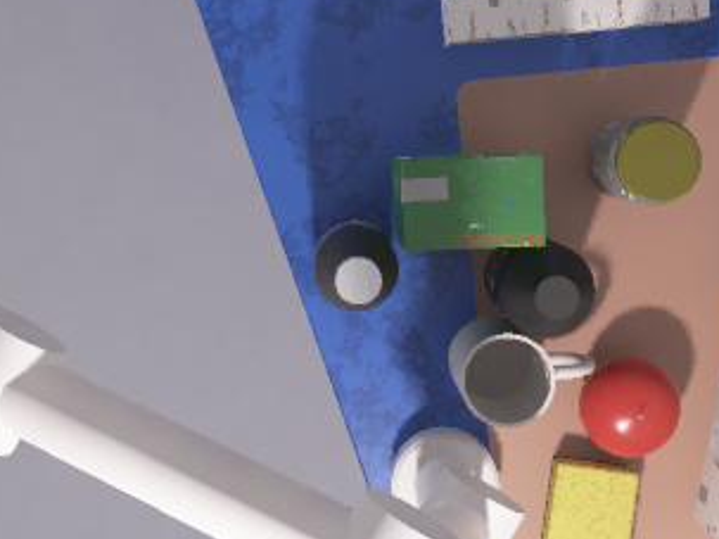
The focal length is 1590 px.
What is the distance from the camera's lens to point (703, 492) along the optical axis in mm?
1265

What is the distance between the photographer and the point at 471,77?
1.25 metres

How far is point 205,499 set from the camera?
2.868 feet

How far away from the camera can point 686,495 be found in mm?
1281

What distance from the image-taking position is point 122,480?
89.2 centimetres

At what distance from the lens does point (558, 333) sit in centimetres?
114.7

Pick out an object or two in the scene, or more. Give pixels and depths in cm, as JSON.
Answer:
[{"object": "sponge", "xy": [587, 525], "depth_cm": 124.9}, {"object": "bottle", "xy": [539, 288], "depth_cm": 109.7}, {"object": "box", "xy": [468, 200], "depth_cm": 108.8}]

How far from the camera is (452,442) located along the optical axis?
123.9cm
